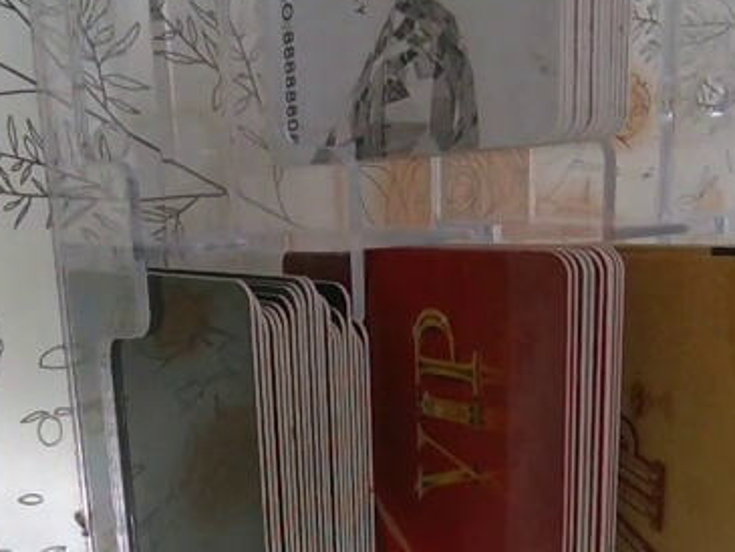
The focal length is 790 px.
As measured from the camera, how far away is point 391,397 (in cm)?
12.2

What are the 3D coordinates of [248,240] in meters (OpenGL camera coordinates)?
(-0.024, 0.007, -0.160)

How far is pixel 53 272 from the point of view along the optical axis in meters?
0.14

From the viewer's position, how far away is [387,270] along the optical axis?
12.0 cm

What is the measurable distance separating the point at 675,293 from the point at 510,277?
0.02 metres

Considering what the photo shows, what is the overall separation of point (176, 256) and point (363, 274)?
48mm

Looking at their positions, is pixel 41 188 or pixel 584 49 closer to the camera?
pixel 584 49

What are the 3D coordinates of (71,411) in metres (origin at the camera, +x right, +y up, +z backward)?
(-0.056, -0.025, -0.142)

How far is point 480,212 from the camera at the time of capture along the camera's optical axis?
19.3cm

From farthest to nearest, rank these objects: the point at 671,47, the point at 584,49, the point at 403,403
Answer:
the point at 671,47 > the point at 403,403 > the point at 584,49

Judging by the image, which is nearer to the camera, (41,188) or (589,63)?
(589,63)

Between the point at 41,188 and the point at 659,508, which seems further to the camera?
the point at 41,188

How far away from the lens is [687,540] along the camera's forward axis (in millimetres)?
111

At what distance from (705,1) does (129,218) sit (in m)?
0.17

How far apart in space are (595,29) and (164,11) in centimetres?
8.4

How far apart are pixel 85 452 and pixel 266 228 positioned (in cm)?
5.8

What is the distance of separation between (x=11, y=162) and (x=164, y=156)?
28 millimetres

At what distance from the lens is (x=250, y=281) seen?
0.343ft

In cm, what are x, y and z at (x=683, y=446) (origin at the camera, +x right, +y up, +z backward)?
(4.3, -2.3, -11.0)

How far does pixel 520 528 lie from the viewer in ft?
0.35

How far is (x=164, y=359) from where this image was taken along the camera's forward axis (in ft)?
0.38

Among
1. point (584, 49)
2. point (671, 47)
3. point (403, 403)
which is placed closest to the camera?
point (584, 49)

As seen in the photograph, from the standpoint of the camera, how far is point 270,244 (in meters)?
0.16
